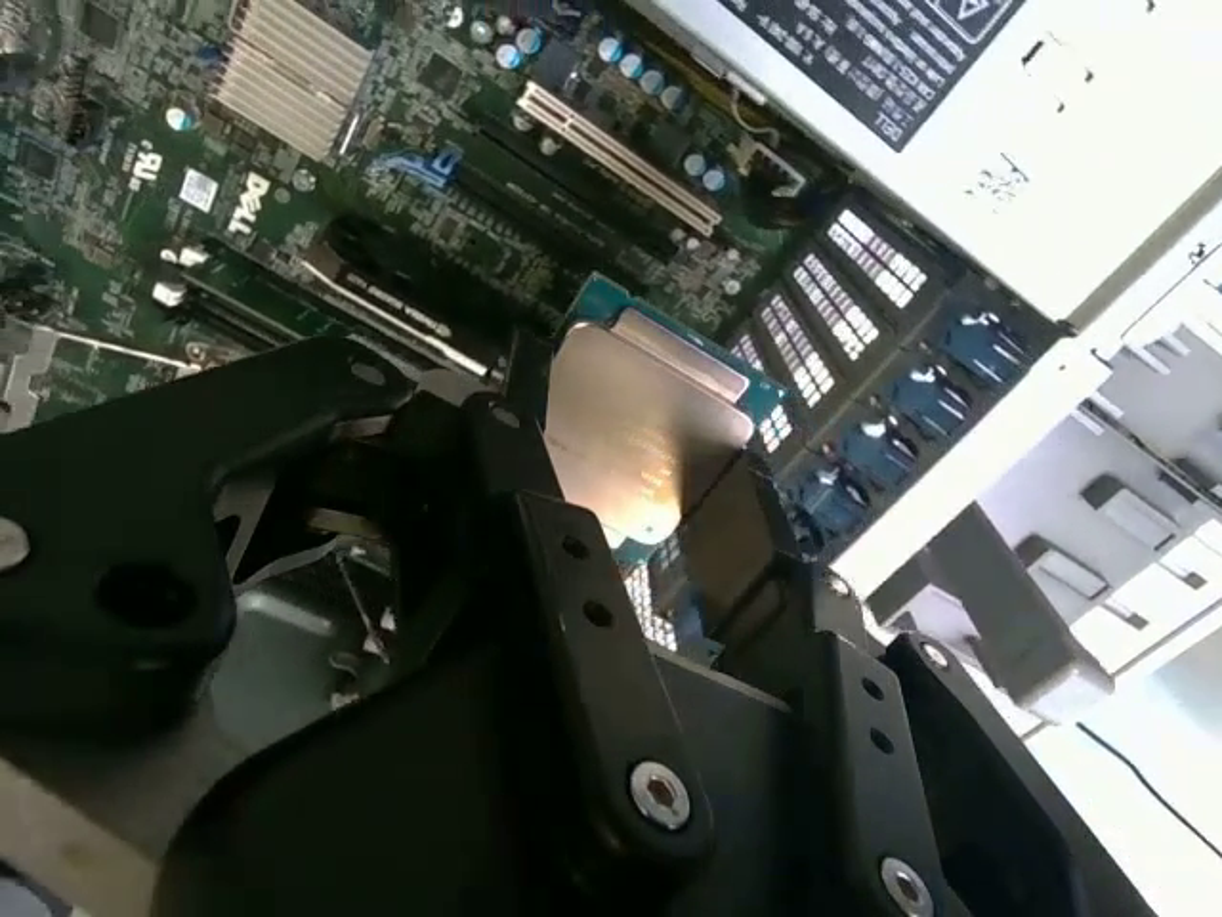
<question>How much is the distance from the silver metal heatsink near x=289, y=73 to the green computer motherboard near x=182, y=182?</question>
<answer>About 6.5cm.</answer>
